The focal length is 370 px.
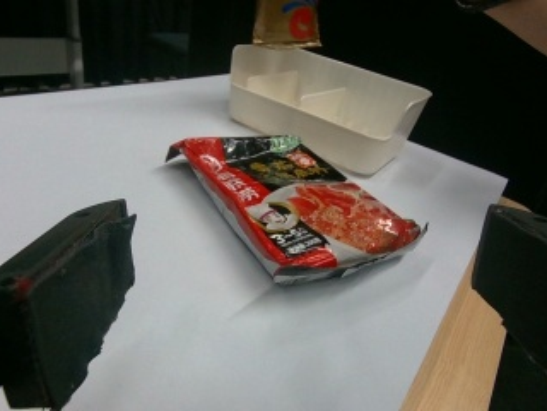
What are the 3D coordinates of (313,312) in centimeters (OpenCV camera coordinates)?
(2.6, 6.9, 24.1)

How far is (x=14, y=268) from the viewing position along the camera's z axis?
0.062 m

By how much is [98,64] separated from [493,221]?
8.501 feet

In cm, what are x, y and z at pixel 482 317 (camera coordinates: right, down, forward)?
(16.7, 9.0, 29.7)

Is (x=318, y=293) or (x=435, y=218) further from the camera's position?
(x=435, y=218)

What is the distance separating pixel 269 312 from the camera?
9.17 inches

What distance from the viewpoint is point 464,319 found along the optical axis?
29.1cm

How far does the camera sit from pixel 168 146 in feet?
1.307

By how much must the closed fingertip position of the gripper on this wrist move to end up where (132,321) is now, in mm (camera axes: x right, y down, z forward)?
(-87, 57, 93)

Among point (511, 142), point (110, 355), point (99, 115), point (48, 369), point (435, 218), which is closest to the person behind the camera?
point (48, 369)

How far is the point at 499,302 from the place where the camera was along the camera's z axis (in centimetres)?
8.2

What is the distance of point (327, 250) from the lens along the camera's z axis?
0.238 metres

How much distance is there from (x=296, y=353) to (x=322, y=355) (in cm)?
1.5

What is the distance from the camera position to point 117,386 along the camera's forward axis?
0.174m

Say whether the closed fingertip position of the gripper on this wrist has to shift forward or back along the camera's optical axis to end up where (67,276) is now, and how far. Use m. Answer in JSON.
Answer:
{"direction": "back", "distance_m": 0.047}

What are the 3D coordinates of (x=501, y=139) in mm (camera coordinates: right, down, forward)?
(415, -120, 676)

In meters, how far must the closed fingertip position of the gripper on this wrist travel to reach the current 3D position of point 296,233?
0.138

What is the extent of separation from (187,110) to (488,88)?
0.553m

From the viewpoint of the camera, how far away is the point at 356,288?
26.9cm

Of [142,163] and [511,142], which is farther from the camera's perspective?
[511,142]

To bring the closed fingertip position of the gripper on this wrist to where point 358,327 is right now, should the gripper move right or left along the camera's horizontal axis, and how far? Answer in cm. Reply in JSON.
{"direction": "right", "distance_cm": 4.6}

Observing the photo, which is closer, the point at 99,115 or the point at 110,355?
the point at 110,355

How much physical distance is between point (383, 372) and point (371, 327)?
0.105 feet

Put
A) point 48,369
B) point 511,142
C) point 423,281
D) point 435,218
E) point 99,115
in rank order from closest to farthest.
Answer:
1. point 48,369
2. point 423,281
3. point 435,218
4. point 99,115
5. point 511,142

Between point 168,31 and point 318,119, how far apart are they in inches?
89.54

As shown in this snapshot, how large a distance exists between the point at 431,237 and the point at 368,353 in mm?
171

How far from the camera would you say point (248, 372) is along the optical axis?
19.5 cm
